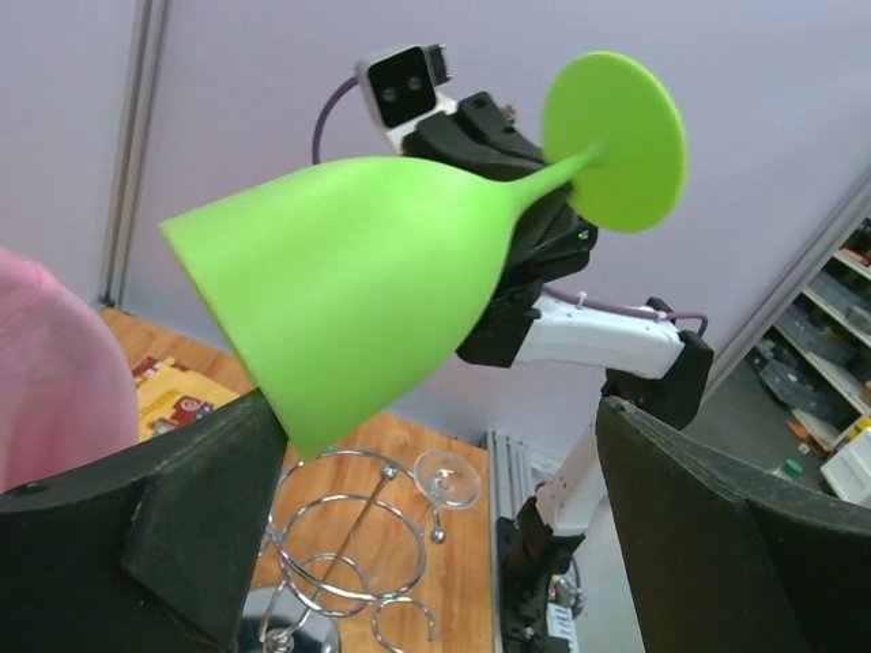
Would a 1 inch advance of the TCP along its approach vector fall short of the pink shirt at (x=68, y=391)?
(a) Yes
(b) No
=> a
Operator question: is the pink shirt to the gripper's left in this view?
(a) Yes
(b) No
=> a
